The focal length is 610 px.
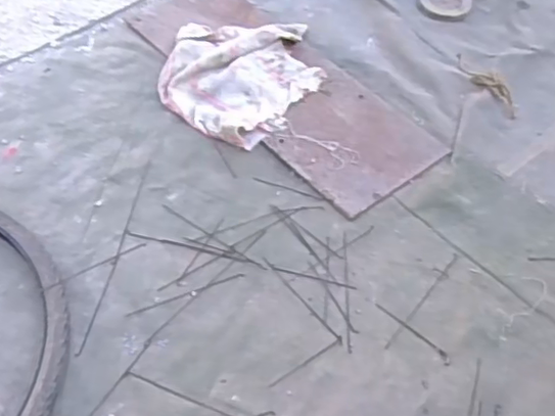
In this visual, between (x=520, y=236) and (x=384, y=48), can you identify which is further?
(x=384, y=48)

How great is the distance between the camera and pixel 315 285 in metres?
0.955

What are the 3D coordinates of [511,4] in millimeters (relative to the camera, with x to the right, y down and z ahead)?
(549, -474, 1449)

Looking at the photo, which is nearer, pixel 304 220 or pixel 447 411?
pixel 447 411

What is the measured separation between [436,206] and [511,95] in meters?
0.354

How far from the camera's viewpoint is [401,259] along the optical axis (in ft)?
3.264

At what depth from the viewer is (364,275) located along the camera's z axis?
3.196 ft

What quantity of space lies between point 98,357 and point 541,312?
26.32 inches

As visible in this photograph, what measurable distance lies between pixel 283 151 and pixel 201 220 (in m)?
0.210

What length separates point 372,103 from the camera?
3.962 ft

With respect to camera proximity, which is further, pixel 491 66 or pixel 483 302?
pixel 491 66

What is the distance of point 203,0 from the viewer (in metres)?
1.428

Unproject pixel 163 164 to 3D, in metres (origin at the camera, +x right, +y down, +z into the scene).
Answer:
(-0.205, -0.078, 1.120)

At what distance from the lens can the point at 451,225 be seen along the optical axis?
1031 mm

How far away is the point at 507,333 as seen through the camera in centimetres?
90.6

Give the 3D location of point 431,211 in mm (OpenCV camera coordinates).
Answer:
(267, 6, 1049)

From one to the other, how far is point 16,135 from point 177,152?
0.296 meters

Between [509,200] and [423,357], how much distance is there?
1.175 feet

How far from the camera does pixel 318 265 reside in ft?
3.212

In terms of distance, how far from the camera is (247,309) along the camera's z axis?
36.53 inches

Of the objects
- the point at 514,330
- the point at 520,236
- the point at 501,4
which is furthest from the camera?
the point at 501,4

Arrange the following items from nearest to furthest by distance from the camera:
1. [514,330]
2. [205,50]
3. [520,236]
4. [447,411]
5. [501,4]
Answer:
[447,411] < [514,330] < [520,236] < [205,50] < [501,4]

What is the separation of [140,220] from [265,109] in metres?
0.320
